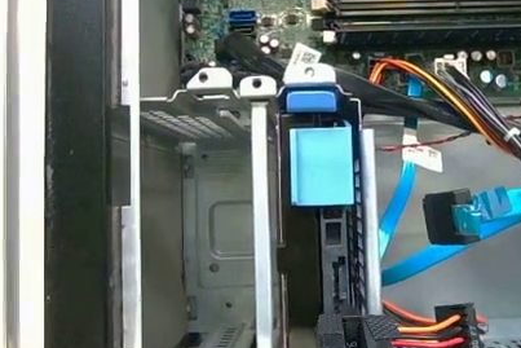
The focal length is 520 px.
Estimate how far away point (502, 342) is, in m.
0.308
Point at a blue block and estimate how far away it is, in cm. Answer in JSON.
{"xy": [321, 180], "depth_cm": 17.3}
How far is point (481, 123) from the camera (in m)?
0.262
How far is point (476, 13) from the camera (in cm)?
31.2
